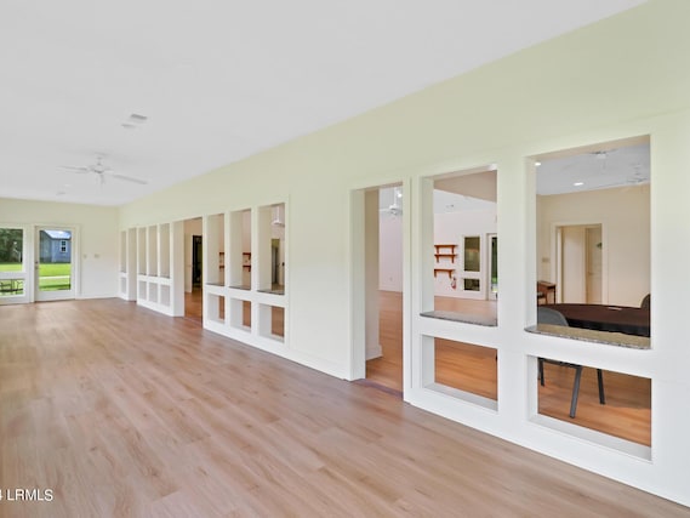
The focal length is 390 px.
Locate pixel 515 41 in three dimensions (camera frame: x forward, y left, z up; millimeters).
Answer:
(2657, -1176, 1493)

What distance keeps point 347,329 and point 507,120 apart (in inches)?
97.2

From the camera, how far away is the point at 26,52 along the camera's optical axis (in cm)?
281

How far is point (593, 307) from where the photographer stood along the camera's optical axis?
4.45 m

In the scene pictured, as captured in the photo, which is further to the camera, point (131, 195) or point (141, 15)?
point (131, 195)

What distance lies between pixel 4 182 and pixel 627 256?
12.7 m

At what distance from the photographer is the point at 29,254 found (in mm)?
10430

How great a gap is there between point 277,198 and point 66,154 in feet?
10.8

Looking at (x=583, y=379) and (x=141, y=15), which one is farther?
(x=583, y=379)

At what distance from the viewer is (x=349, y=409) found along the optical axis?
11.0ft

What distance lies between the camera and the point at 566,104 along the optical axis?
2552mm

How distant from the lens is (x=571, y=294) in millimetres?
9396

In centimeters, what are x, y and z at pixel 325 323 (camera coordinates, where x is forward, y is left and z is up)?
(440, 22, -73)

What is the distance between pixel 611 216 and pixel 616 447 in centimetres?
712

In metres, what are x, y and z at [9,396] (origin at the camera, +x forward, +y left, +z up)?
(3.63, 3.14, -1.28)

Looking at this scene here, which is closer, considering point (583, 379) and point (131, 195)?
point (583, 379)

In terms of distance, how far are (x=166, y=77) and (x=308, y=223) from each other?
2087mm

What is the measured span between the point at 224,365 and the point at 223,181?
10.2ft

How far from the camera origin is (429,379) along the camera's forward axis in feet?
11.4

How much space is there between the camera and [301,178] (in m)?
4.77

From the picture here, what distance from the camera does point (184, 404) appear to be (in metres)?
3.45

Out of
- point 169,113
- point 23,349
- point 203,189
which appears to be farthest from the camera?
point 203,189

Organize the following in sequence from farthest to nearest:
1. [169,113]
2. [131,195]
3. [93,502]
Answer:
[131,195], [169,113], [93,502]
